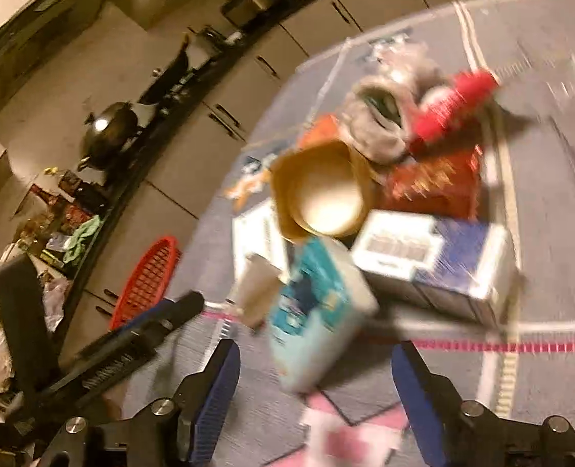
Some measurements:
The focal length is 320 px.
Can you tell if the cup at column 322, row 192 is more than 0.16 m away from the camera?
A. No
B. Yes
B. Yes
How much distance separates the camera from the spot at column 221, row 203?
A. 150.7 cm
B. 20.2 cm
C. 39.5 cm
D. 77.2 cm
C. 39.5 cm
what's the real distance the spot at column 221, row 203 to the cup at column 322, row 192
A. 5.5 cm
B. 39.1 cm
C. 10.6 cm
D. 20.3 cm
D. 20.3 cm
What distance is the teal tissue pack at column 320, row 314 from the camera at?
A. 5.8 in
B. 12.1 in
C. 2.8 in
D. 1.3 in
A. 5.8 in
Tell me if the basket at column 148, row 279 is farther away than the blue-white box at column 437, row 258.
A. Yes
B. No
A. Yes
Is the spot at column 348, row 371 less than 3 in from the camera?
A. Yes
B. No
B. No
